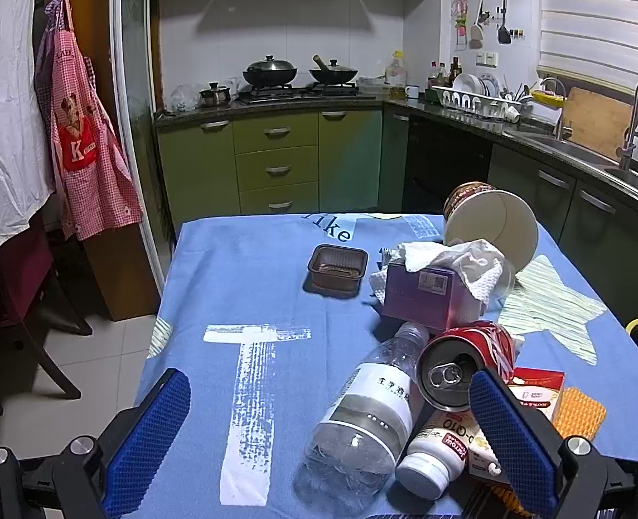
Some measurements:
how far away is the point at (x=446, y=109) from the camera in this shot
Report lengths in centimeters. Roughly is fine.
Measured from the camera, the point at (x=446, y=109) is 165 cm away.
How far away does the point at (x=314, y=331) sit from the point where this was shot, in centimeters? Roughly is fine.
In camera coordinates, the point at (x=314, y=331) has a depth of 37 cm.
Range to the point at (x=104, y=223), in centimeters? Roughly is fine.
The estimated depth of the point at (x=104, y=223) from the camera is 109 cm.
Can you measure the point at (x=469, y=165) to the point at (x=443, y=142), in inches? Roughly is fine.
Measured point to point, the point at (x=469, y=165) and the point at (x=443, y=142) are 8 in apart.
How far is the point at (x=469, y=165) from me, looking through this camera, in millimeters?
The point at (x=469, y=165) sits 1323 mm from the camera.
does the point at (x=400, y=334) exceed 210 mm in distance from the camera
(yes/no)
yes
